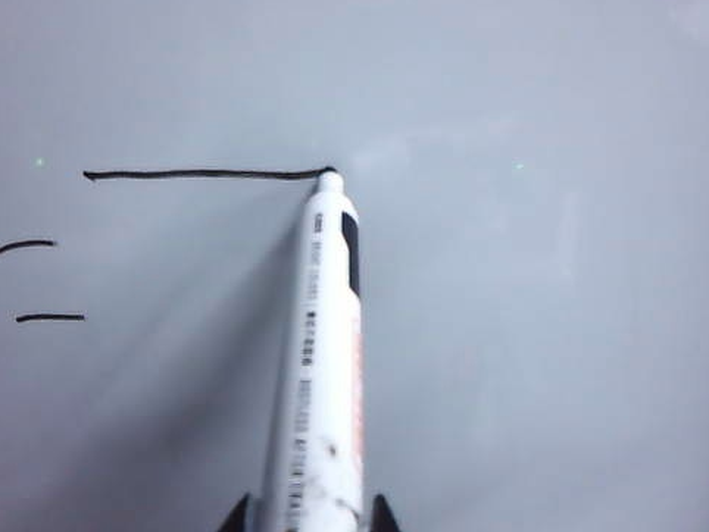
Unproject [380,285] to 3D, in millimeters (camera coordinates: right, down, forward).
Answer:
(7, 6, 191)

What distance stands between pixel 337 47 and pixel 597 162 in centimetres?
6.9

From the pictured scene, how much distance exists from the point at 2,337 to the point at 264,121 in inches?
5.38

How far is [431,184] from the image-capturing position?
0.173 m

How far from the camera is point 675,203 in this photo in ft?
0.515

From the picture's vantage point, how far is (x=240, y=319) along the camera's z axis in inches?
8.31

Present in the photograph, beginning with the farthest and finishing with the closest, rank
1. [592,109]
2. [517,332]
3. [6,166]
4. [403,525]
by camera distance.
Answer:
[403,525], [6,166], [517,332], [592,109]

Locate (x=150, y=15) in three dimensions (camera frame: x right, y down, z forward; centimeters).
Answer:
(-5.3, -6.5, 17.5)

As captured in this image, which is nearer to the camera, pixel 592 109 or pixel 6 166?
pixel 592 109

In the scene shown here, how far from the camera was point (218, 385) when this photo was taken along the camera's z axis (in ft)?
0.743

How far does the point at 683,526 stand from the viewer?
0.199 metres

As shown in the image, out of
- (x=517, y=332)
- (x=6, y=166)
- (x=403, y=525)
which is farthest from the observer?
(x=403, y=525)

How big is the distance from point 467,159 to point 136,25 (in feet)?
0.308

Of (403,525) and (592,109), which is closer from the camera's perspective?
(592,109)

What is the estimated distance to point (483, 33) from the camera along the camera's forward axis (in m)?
0.154

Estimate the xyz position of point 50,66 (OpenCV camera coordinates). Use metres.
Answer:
(-0.085, -0.056, 0.190)

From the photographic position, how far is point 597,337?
0.179m

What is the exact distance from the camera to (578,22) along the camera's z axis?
14.7cm

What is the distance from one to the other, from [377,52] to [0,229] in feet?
0.458

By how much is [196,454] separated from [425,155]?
14.3 cm

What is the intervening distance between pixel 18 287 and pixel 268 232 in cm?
9.7

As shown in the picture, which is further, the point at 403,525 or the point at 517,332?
the point at 403,525

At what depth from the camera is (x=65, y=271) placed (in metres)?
0.222
